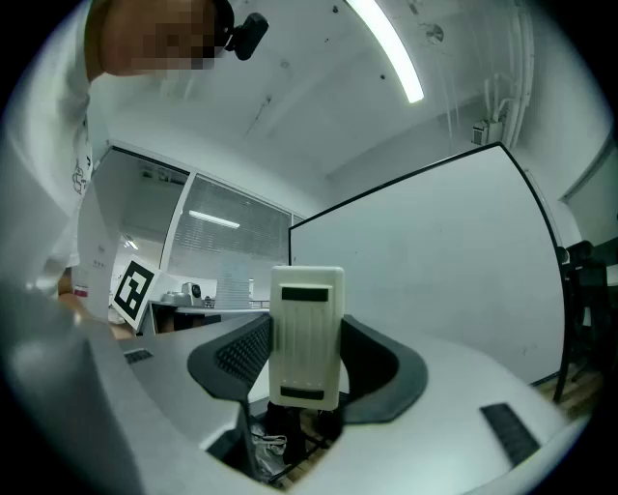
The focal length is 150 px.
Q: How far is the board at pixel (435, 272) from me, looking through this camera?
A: Somewhere near 15.6in.
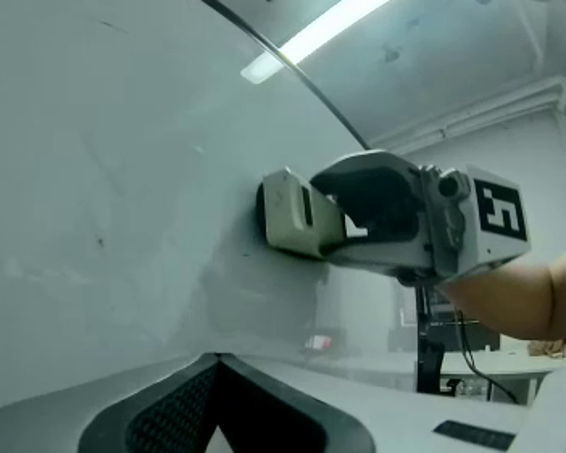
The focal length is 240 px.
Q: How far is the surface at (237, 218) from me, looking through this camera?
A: Somewhere near 6.7in.
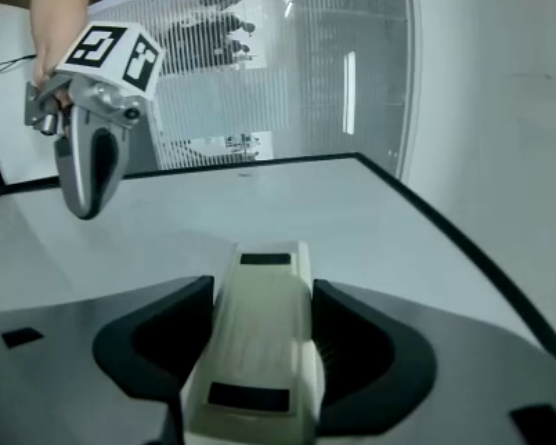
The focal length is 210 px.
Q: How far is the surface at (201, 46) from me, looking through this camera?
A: Somewhere near 27.1in.
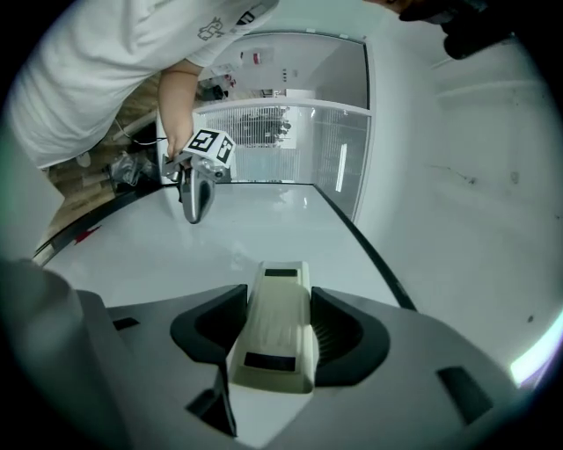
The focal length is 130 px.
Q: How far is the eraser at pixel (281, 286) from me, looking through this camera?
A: Somewhere near 3.9in.
